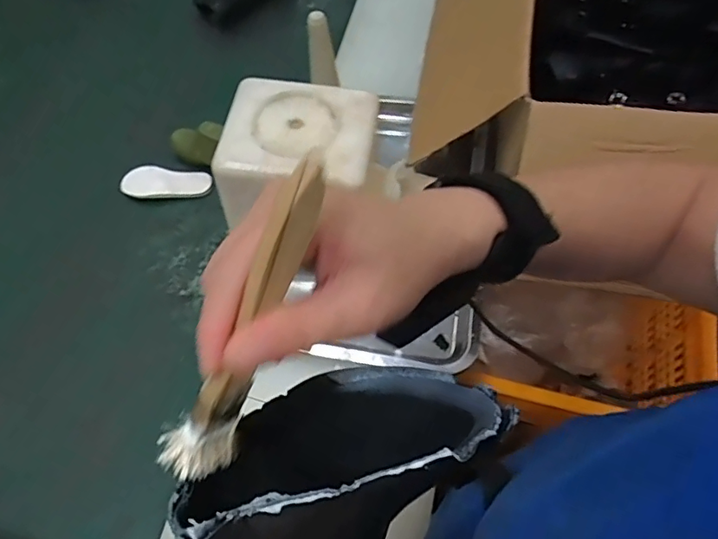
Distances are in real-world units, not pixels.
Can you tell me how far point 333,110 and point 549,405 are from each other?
43.2cm

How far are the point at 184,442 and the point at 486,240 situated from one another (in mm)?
155

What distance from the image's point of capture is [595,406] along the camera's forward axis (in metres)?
0.64

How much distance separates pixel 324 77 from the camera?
59.4 cm

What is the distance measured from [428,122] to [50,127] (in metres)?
0.63

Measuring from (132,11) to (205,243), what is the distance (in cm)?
58.0

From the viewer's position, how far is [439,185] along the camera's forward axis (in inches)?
10.50

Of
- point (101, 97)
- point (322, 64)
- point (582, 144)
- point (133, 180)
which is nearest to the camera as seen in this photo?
point (582, 144)

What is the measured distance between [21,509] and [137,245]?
0.35m

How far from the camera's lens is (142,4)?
988 millimetres

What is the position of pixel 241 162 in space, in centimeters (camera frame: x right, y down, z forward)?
(-11.1, -10.1, 49.0)

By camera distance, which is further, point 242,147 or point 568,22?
point 568,22

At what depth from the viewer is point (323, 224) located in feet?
0.60

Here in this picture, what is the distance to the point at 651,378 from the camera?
2.639ft

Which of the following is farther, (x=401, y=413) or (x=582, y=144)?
(x=582, y=144)

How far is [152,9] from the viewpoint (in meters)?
0.99

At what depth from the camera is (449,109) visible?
705 millimetres

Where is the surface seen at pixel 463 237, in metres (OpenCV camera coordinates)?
(0.044, -0.013, 0.229)

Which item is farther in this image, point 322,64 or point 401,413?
point 322,64

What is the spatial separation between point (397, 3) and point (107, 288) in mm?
679

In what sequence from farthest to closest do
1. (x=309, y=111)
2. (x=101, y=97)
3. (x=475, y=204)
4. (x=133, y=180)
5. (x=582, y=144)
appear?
(x=101, y=97)
(x=133, y=180)
(x=309, y=111)
(x=582, y=144)
(x=475, y=204)

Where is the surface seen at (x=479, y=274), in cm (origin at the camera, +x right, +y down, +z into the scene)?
(5.7, 0.2, 25.8)

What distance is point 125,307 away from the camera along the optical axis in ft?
2.22
